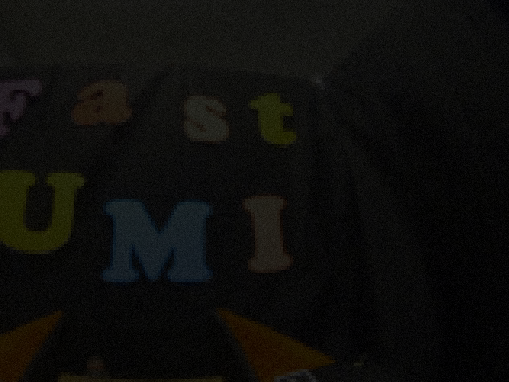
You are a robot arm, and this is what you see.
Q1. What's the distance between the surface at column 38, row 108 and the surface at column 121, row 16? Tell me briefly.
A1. 1.531 m

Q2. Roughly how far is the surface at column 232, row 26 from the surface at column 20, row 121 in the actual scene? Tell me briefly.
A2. Around 1.913 m, point to point.

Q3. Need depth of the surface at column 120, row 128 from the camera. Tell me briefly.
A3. 0.927 m, roughly.

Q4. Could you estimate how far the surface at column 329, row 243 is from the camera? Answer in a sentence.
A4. I'd estimate 1.042 m.

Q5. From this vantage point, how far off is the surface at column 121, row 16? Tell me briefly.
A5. Estimated at 1.690 m.

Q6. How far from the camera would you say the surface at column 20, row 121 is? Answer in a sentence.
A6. It's about 0.750 m away.

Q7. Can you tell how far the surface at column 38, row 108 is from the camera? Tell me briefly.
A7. Approximately 0.797 m.

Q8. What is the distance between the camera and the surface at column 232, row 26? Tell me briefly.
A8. Depth: 1.998 m.

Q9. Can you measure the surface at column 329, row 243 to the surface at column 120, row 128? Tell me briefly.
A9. 0.914 m

